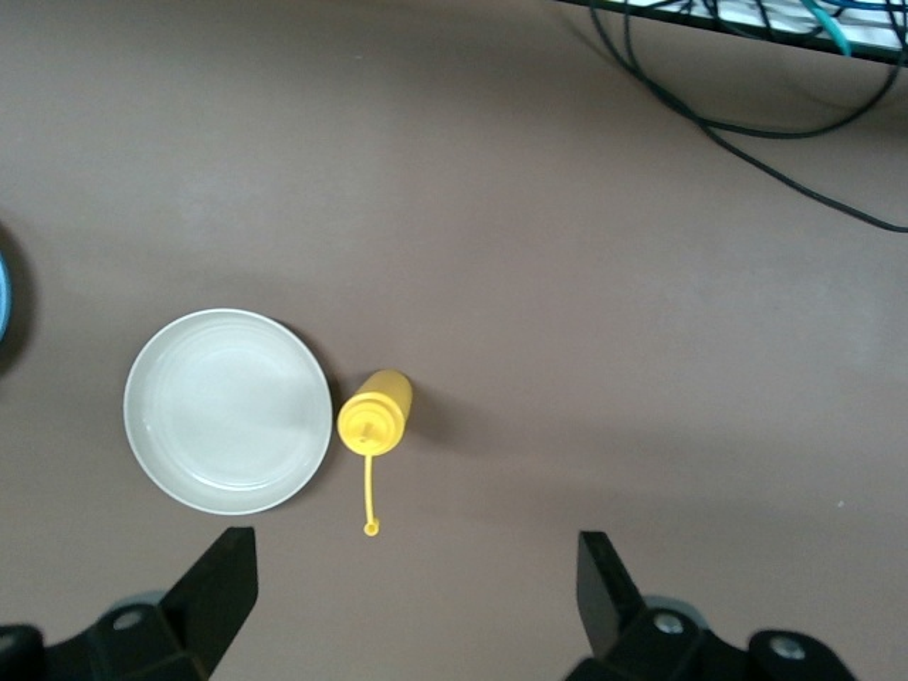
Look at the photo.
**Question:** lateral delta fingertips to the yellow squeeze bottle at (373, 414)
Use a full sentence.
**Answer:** Measured sideways from the fingers, the position of the yellow squeeze bottle at (373, 414) is 4.6 cm to the left.

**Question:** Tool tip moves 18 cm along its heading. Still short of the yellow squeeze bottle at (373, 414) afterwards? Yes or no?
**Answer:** Yes.

